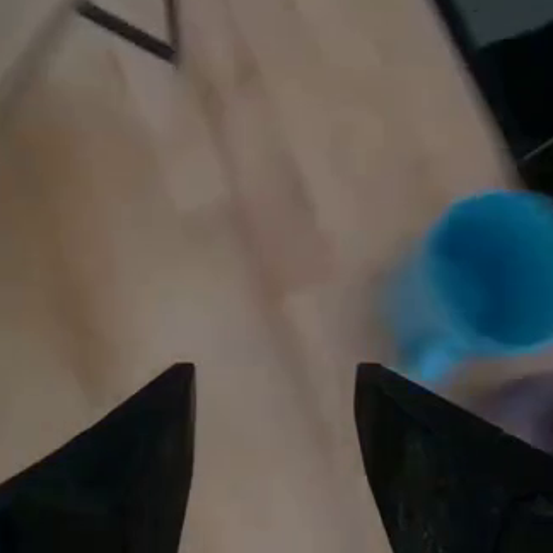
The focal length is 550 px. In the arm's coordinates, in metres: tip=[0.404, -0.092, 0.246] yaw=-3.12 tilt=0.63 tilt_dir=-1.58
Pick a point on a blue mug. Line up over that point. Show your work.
Blue mug: at (490, 292)
Going straight down, the gripper lands at: (245, 437)
Offset right in the picture ≈ 0.160 m
Offset up in the picture ≈ 0.091 m
Picture right, in the arm's axes = (cos(yaw), sin(yaw)) = (cos(-3.12), sin(-3.12)) = (-1.000, -0.022)
Picture up, in the arm's axes = (-sin(yaw), cos(yaw)) = (0.022, -1.000)
Move = offset right × picture right + offset up × picture up = 0.160 × (-1.000, -0.022) + 0.091 × (0.022, -1.000) = (-0.158, -0.095) m
Target = tip + move = (0.404, -0.092) + (-0.158, -0.095) = (0.246, -0.187) m
Length of the move = √((-0.158)² + (-0.095)²) = 0.184 m
Lined up before the move (within 0.02 m)? 0.184 ≥ 0.02, so no
